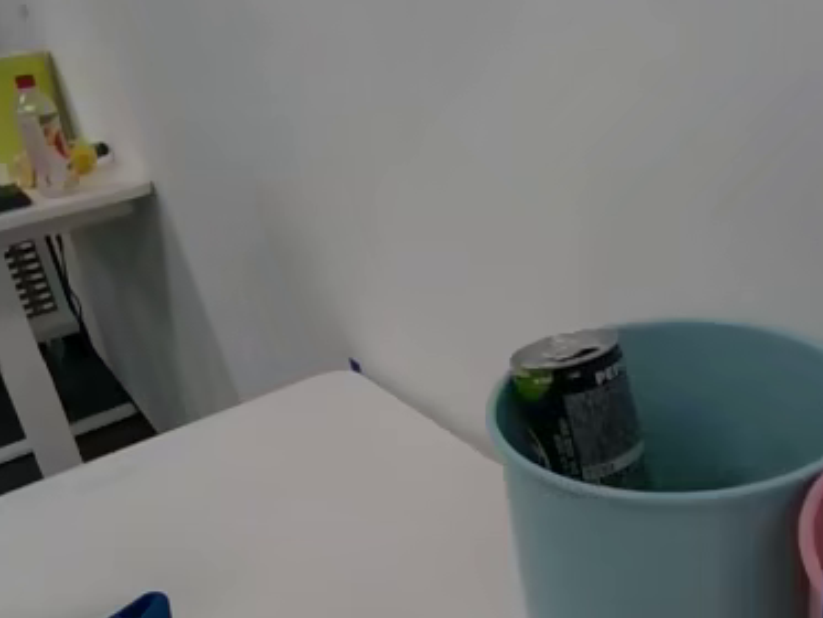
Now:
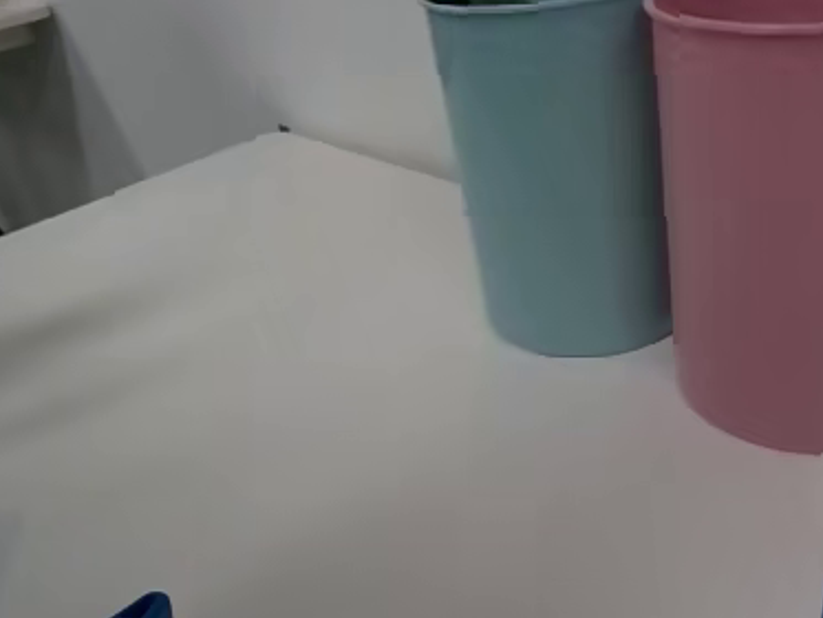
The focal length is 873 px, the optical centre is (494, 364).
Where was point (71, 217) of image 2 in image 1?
[113, 466]
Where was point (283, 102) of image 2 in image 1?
[359, 338]
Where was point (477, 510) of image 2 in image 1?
out of view
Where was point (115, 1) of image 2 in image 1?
[209, 196]
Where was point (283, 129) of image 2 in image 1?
[354, 366]
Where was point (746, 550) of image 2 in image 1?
out of view
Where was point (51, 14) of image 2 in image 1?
[153, 191]
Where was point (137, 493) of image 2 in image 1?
out of view
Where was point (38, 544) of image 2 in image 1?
out of view
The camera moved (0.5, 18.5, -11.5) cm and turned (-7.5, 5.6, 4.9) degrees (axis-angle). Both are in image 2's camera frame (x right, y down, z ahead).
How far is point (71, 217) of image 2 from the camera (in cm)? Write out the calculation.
Same point in image 1: (113, 466)
Lens distortion: small
With the camera's turn undone = (113, 466) rotated by (7.5, -5.6, -4.9) degrees = (17, 391)
Parallax in y = 391 − 217 = 174 px
Pixels from centre = 391 − 364 = 27 px
Depth = (focal length × move down − pixels from centre × move ahead) ÷ parallax = (873 × 18.5 − 27 × (-11.5)) ÷ 174 = (16150.5 − (-310.5)) ÷ 174 = 16461 ÷ 174 = 94.6 cm
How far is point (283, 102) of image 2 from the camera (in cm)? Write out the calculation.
Same point in image 1: (359, 338)
Lens distortion: small
With the camera's turn undone = (359, 338) rotated by (7.5, -5.6, -4.9) degrees = (261, 237)
Parallax in y = 237 − 102 = 135 px
Pixels from centre = 237 − 364 = -127 px
Depth = (focal length × move down − pixels from centre × move ahead) ÷ parallax = (873 × 18.5 − (-127) × (-11.5)) ÷ 135 = (16150.5 − 1460.5) ÷ 135 = 14690 ÷ 135 = 108.8 cm
